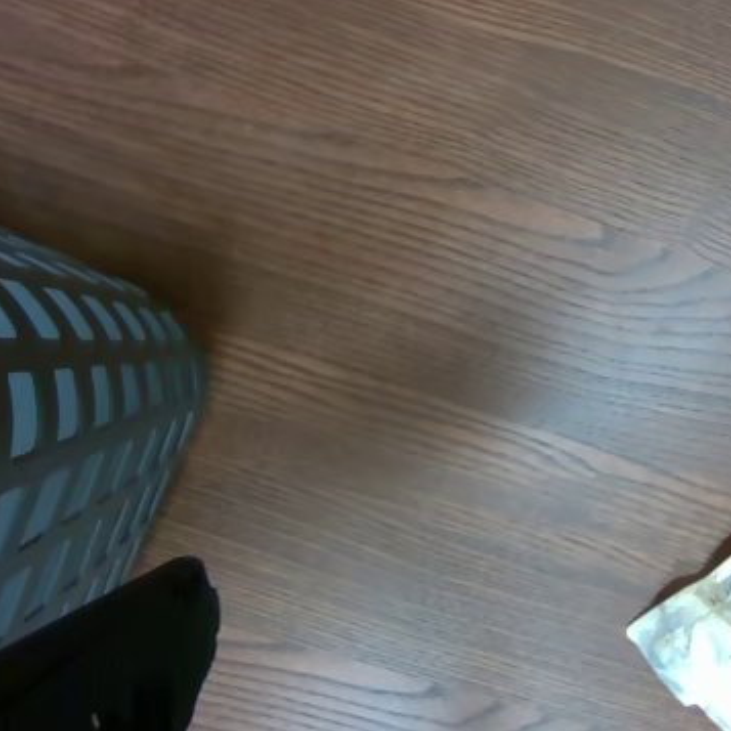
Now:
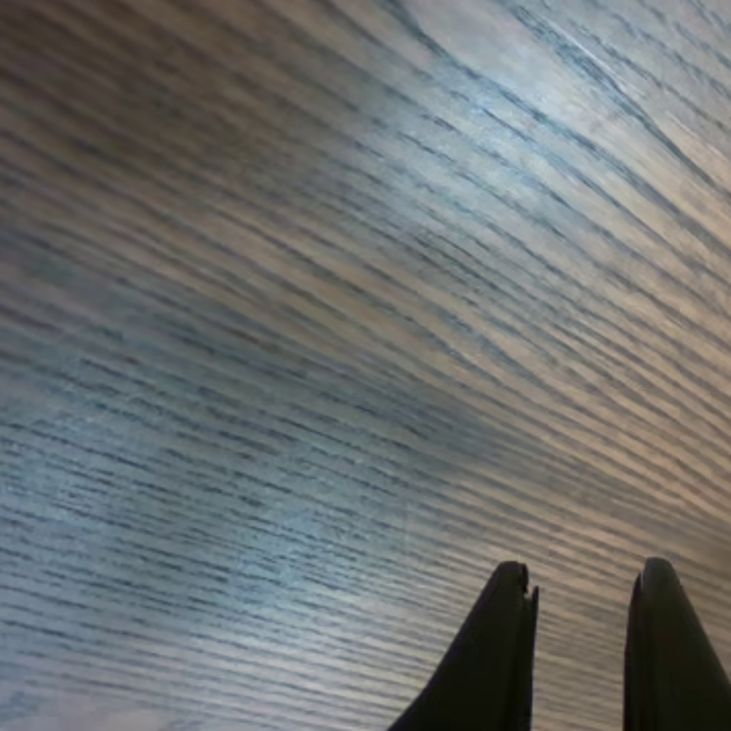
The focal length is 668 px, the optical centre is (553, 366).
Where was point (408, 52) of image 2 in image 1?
[588, 474]
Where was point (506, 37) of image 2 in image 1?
[615, 462]
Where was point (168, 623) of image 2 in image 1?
[538, 671]
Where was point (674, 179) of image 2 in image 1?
[681, 487]
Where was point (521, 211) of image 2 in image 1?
[631, 510]
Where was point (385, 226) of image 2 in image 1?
[589, 523]
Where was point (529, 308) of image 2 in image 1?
[640, 540]
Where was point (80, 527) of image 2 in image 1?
[511, 635]
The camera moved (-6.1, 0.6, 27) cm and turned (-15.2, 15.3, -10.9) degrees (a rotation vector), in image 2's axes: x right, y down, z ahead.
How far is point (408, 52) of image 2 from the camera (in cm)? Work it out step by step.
Match in image 1: (588, 474)
Lens distortion: small
Without the rotation = (588, 474) rotated by (15.2, -15.3, 10.9) degrees = (403, 283)
Shift in y = 283 − 52 = 231 px
Pixels from centre = 283 − 366 = -83 px
Depth = (focal length × move down − pixels from centre × move ahead) / shift = (668 × 0.6 − (-83) × 27) / 231 = (400.8 − (-2241)) / 231 = 2641.8 / 231 = 11.4 cm
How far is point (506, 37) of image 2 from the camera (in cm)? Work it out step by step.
Match in image 1: (615, 462)
Lens distortion: small
Without the rotation = (615, 462) rotated by (15.2, -15.3, 10.9) degrees = (433, 277)
Shift in y = 277 − 37 = 240 px
Pixels from centre = 277 − 366 = -89 px
Depth = (focal length × move down − pixels from centre × move ahead) / shift = (668 × 0.6 − (-89) × 27) / 240 = (400.8 − (-2403)) / 240 = 2803.8 / 240 = 11.7 cm
